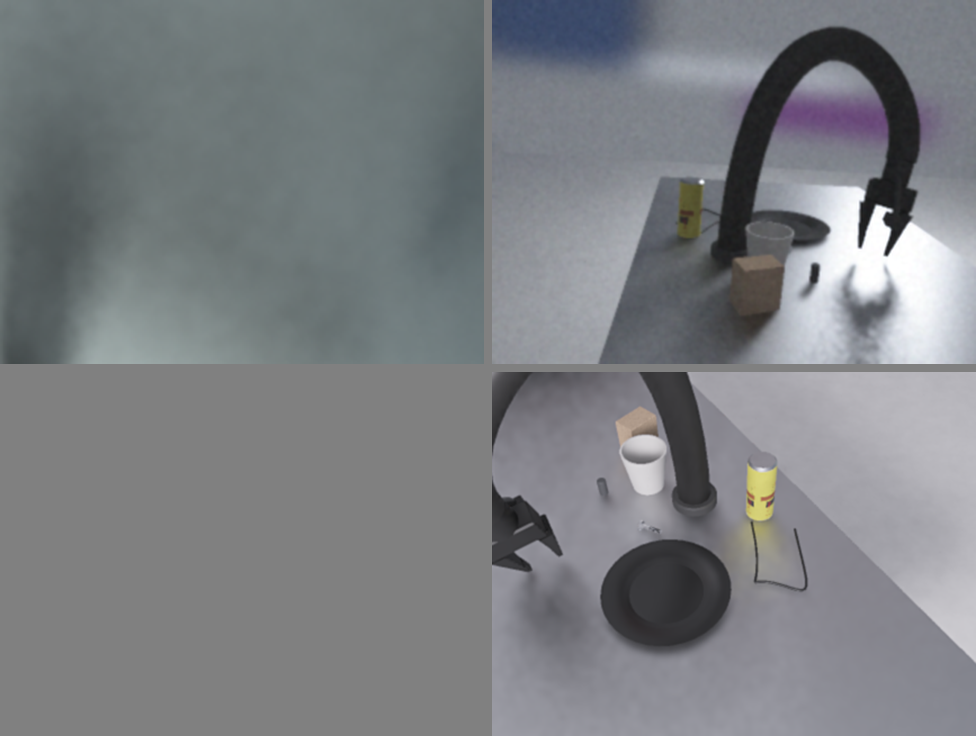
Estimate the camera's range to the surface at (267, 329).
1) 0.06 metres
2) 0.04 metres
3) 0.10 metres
3) 0.10 metres

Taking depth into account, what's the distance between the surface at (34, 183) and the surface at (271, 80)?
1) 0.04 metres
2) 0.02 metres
1) 0.04 metres

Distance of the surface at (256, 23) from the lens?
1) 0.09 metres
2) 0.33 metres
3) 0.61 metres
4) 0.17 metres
1) 0.09 metres

